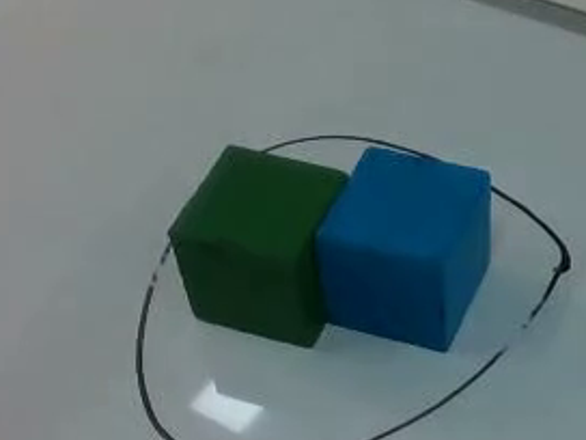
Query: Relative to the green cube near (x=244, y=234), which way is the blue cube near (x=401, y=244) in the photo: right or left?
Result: right
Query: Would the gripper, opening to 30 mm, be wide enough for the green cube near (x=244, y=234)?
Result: no
